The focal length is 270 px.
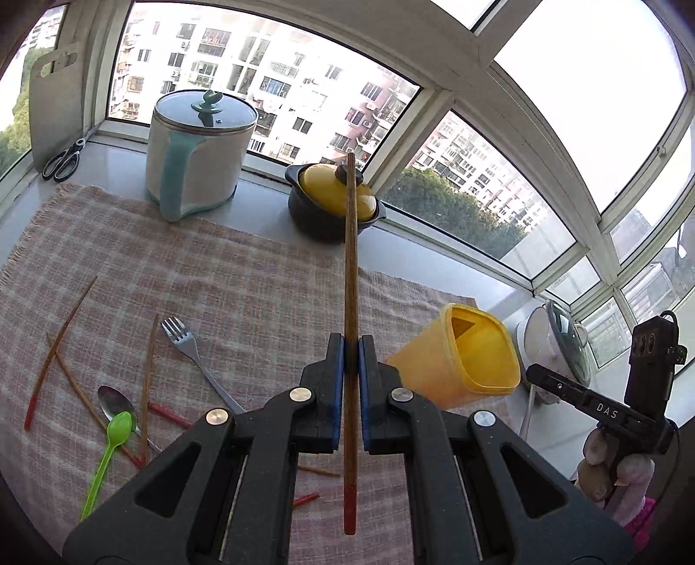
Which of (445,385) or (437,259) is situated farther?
(437,259)

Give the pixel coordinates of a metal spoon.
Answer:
(112, 400)

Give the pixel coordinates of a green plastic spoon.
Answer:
(109, 456)

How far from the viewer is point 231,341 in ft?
0.94

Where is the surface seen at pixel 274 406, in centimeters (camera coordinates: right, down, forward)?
(-2.3, 4.0, 7.2)

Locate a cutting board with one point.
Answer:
(54, 100)

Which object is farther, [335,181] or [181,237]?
[335,181]

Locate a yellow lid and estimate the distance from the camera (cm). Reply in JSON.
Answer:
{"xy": [332, 204], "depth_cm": 41.8}

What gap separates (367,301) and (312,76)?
0.42 metres

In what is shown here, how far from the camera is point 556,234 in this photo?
2.527ft

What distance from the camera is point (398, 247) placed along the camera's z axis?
609 millimetres

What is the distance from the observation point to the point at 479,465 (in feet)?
0.17

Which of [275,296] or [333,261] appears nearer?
[275,296]

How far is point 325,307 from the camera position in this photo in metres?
0.39

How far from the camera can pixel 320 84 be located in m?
0.41

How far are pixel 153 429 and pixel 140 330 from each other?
0.11 metres

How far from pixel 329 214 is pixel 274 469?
0.39 m

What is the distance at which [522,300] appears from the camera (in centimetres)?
86.5

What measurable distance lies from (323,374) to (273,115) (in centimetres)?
51.9

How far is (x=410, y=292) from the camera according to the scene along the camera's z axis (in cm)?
51.5

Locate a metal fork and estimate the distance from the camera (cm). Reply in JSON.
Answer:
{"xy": [196, 354], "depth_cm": 25.2}

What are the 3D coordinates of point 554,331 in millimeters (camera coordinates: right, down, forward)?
(473, 133, 473)

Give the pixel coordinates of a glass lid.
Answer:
(177,110)
